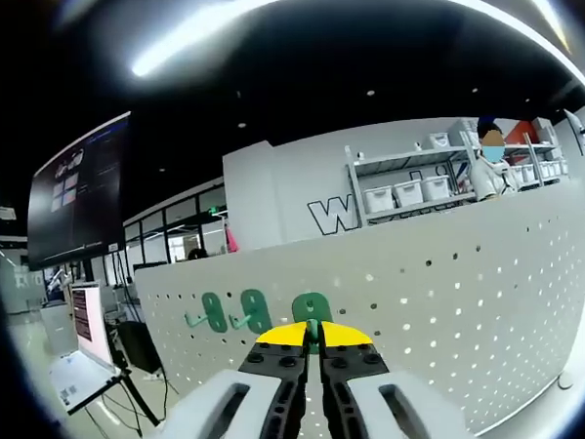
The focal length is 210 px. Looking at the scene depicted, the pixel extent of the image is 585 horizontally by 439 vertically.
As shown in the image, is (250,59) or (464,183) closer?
(250,59)

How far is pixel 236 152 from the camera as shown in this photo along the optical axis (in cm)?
300.4

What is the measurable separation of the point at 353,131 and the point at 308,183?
100.9 centimetres

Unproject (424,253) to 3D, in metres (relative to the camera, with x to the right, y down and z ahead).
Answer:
(0.103, 0.026, 0.137)

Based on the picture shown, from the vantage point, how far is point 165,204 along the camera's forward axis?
3.95 m

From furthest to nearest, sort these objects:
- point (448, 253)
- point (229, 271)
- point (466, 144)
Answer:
point (466, 144) → point (229, 271) → point (448, 253)

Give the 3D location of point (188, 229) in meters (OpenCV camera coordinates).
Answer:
(-2.106, 0.190, 3.775)

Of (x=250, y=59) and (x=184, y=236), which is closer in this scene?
(x=250, y=59)

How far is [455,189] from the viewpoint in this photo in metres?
2.21

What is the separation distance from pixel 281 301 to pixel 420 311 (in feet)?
0.39

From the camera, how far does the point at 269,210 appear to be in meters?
2.79

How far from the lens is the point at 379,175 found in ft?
8.14

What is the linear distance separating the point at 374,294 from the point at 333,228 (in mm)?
2541

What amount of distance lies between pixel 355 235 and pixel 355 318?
69mm

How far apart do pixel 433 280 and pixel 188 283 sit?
0.24 metres

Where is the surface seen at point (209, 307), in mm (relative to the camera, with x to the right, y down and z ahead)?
(-89, 91, 191)

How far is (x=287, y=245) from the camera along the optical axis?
170mm

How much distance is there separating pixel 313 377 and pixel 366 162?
7.019ft

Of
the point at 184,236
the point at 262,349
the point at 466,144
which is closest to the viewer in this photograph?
the point at 262,349

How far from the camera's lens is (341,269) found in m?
0.15

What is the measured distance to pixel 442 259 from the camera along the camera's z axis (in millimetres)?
131

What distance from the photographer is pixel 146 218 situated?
407.5 cm

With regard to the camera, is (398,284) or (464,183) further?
(464,183)
